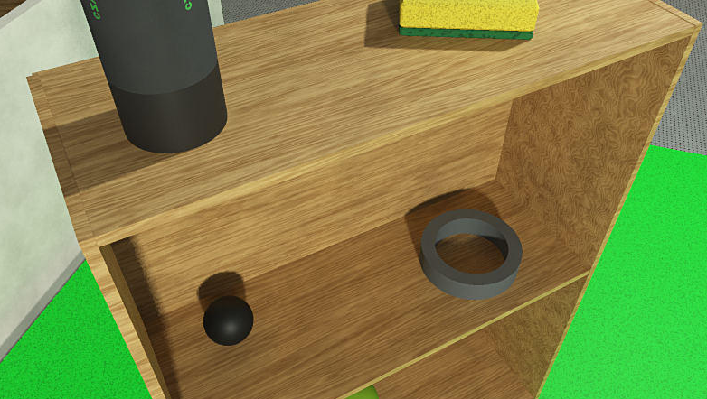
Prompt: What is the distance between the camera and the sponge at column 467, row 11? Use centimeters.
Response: 42.1 cm.

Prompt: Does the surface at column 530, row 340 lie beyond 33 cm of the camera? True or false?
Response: True.

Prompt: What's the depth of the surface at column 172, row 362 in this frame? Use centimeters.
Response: 57.1 cm.

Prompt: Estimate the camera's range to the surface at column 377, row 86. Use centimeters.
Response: 39.4 cm.

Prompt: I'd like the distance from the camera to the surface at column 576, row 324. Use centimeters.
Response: 94.2 cm.

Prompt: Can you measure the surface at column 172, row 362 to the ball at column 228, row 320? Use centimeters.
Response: 7.1 cm.

